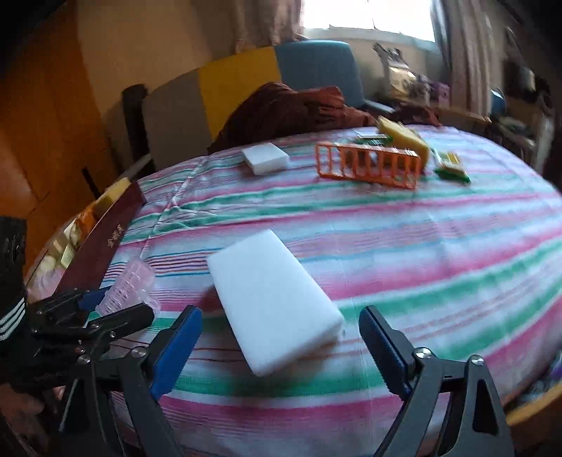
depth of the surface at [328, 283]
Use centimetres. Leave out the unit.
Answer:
15.3
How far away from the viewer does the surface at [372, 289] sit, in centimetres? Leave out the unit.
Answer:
14.1
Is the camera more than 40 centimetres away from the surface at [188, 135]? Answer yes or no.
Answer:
Yes
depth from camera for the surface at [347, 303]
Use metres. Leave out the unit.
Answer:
0.137
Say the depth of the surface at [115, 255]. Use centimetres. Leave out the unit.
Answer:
24.4
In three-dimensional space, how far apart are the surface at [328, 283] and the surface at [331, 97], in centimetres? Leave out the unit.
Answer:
43.9
